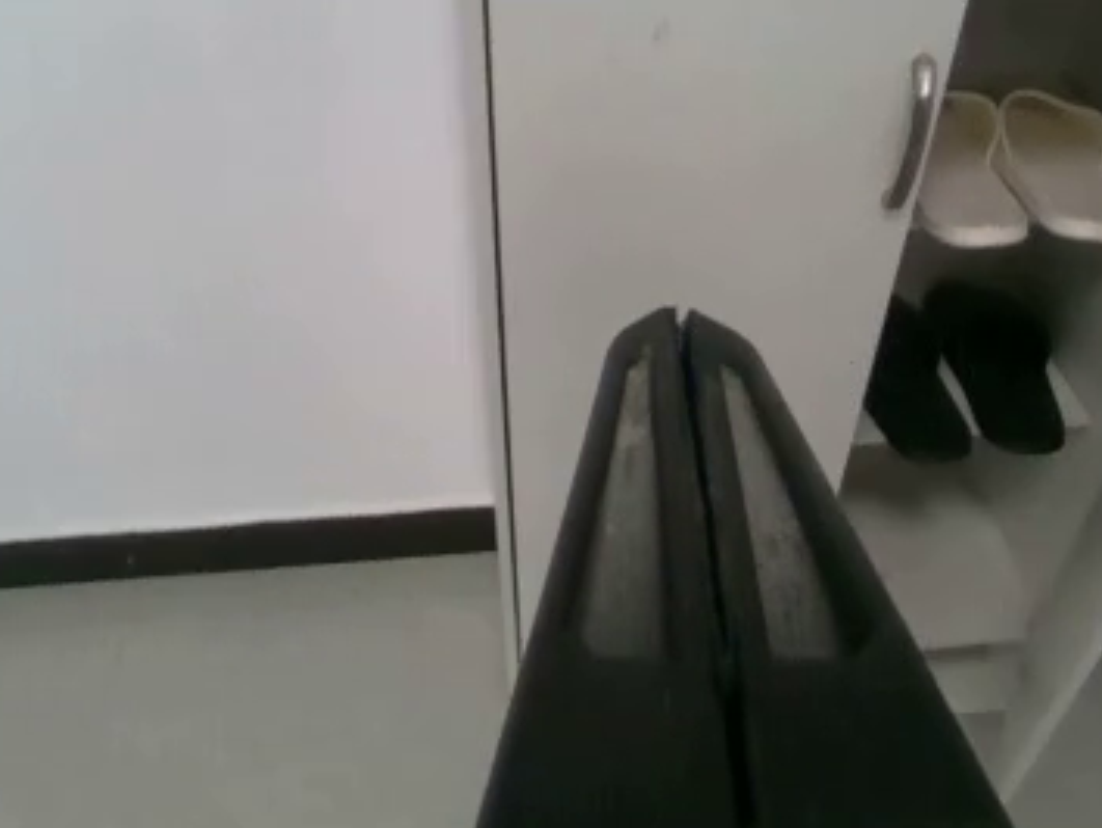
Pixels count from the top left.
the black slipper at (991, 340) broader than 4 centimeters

yes

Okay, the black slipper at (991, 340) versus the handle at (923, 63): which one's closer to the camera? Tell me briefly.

The handle is closer to the camera.

